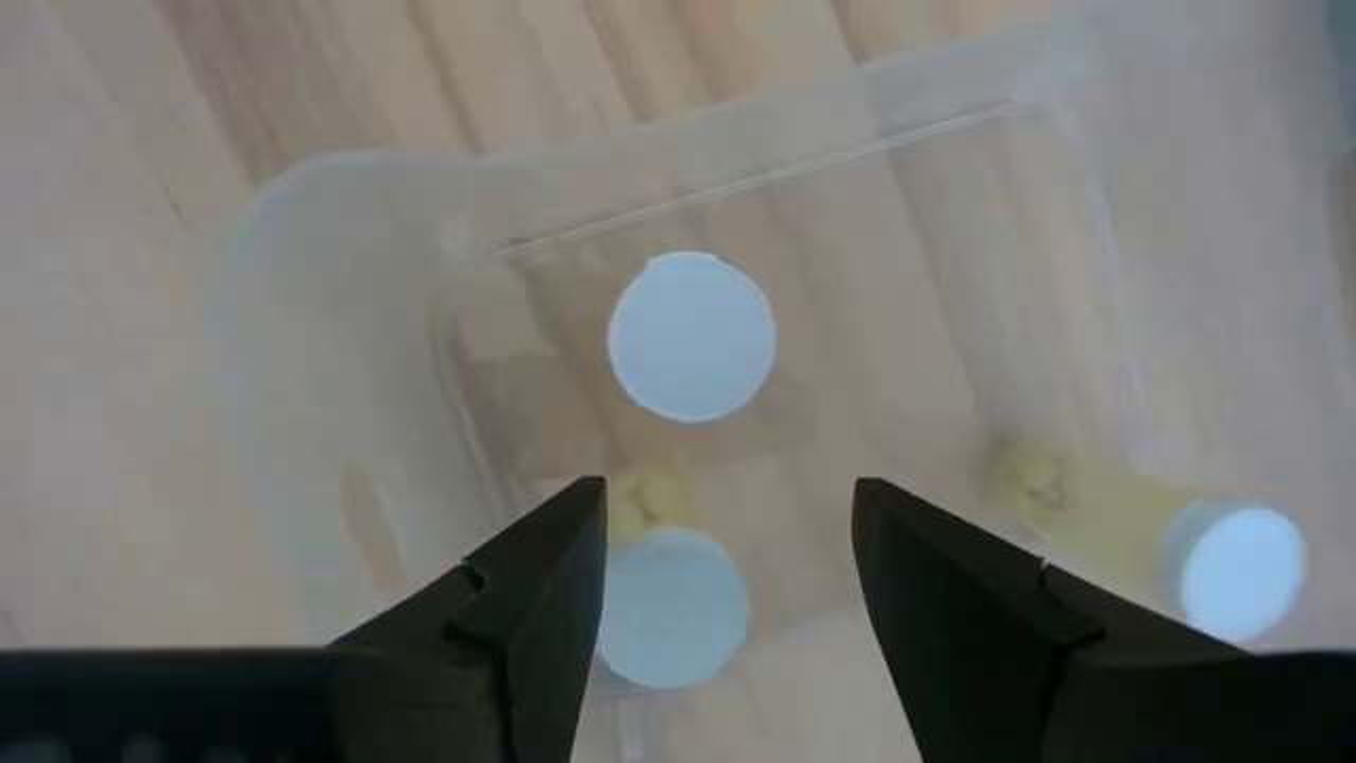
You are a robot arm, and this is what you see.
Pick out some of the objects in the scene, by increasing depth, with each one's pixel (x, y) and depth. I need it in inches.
bottle with white cap: [691, 338]; 4.3 in
bottle with white cap: [1232, 571]; 5.0 in
clear plastic container: [1102, 232]; 7.3 in

